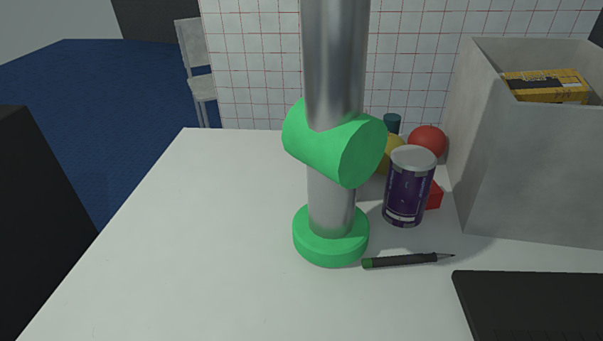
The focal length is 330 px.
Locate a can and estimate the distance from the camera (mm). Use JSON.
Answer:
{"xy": [408, 185], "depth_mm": 476}

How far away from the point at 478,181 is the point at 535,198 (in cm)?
7.6

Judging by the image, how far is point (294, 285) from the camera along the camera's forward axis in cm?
45.4

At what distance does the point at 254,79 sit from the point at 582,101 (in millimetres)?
786

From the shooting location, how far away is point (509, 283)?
1.425 feet

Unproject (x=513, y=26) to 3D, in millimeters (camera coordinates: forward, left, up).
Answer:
(858, -548, 371)

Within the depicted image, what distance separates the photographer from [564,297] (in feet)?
1.365

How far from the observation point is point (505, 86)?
43.1cm

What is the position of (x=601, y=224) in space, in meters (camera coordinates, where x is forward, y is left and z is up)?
(0.461, -0.415, -0.075)

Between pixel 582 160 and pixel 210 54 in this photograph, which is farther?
pixel 210 54

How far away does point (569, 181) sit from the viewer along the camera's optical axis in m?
0.432

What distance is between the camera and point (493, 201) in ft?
1.553

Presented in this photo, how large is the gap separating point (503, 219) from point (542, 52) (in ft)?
1.125

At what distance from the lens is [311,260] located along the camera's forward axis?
1.562ft

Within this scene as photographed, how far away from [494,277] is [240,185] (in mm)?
434

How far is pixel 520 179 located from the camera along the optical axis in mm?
444

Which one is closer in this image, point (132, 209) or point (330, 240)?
point (330, 240)

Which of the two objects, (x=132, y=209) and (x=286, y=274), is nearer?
(x=286, y=274)

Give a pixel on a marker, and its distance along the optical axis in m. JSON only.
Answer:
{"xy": [403, 259], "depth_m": 0.468}
